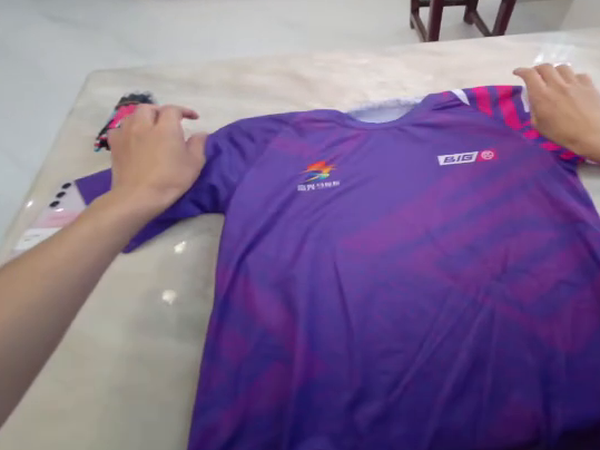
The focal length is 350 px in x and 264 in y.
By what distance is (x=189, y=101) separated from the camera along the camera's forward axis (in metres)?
0.584

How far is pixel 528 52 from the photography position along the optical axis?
472mm

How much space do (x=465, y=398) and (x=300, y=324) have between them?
6.80 inches

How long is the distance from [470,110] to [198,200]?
39.0 centimetres

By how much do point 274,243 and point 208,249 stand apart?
73 mm

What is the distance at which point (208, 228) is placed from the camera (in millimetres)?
467

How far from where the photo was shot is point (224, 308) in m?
0.421

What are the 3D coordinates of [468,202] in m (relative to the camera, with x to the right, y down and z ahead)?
(0.202, -0.031, 0.390)

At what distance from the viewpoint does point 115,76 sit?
0.674m

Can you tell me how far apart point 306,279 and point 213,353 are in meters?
0.113

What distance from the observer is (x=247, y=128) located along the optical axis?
505mm

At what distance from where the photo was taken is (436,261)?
37.8 cm

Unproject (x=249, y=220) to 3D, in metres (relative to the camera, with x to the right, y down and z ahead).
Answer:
(-0.053, -0.010, 0.454)

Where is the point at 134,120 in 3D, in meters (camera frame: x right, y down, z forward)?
(-0.174, -0.156, 0.427)

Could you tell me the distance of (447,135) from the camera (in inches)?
16.82

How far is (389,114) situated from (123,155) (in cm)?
31.7

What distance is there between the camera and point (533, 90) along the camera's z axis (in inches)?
12.69
